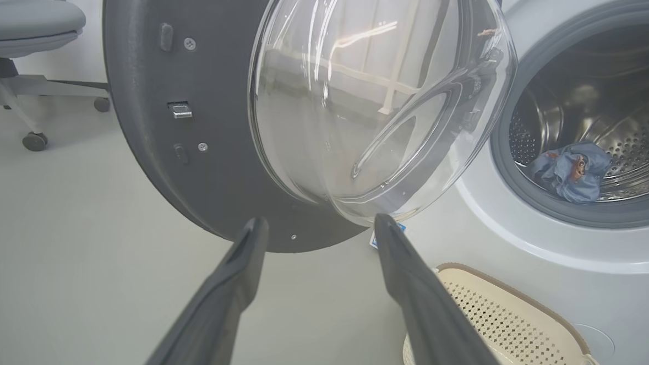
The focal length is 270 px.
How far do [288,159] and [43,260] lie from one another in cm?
71.2

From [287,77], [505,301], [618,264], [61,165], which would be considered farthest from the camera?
[61,165]

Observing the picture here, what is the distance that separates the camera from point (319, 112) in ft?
0.690

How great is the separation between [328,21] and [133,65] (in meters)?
0.128

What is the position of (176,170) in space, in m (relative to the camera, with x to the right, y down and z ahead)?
(-0.112, -0.009, 0.202)

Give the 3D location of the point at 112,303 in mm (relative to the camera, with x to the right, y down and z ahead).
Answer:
(-415, 238, 519)

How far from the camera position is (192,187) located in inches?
8.51

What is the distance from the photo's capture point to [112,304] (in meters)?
0.517

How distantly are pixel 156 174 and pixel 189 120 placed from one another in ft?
0.167

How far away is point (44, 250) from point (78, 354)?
315 millimetres

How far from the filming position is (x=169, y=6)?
15.3 cm

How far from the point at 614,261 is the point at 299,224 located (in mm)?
527

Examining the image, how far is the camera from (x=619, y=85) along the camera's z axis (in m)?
0.512

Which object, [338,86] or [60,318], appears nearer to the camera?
[338,86]

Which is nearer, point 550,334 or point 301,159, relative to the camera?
point 301,159

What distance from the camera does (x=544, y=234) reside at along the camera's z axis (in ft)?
1.534

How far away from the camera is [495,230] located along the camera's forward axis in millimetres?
501

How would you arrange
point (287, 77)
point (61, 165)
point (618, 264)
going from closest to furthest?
point (287, 77) → point (618, 264) → point (61, 165)

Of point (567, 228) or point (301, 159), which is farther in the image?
point (567, 228)

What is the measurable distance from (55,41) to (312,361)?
1.271 metres

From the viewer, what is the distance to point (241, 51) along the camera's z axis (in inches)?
7.07

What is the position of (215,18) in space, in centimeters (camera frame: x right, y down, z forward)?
(-7.0, -10.4, 16.6)

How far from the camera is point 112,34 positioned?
0.154 meters
